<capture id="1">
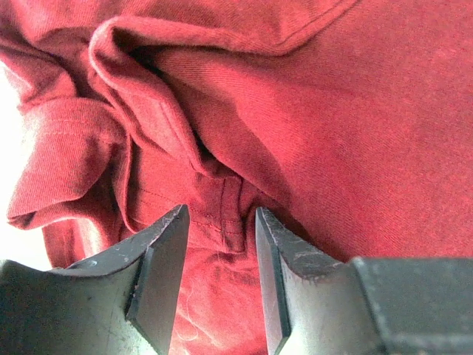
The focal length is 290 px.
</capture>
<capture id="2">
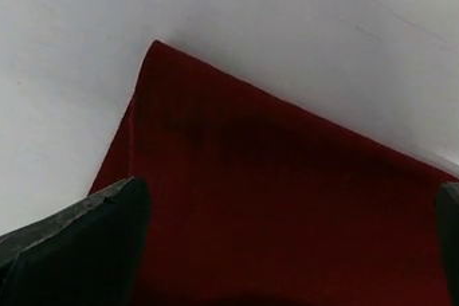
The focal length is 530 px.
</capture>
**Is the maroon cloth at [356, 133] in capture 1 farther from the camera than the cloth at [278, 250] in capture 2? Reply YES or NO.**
NO.

